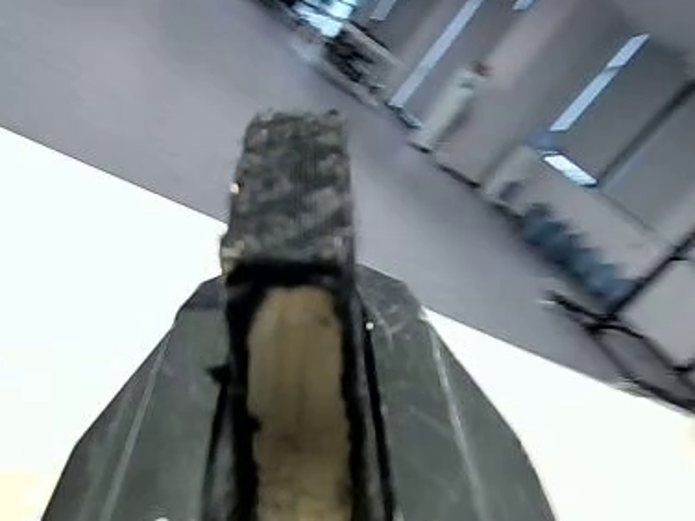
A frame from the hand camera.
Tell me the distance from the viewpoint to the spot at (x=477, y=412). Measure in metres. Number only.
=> 0.065
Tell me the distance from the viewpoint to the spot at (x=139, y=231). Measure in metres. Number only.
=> 0.390
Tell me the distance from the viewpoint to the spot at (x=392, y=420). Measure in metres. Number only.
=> 0.061
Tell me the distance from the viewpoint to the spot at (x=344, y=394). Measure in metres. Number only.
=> 0.063
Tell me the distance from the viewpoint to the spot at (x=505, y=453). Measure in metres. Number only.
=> 0.061
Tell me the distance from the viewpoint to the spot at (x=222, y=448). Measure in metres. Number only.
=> 0.061
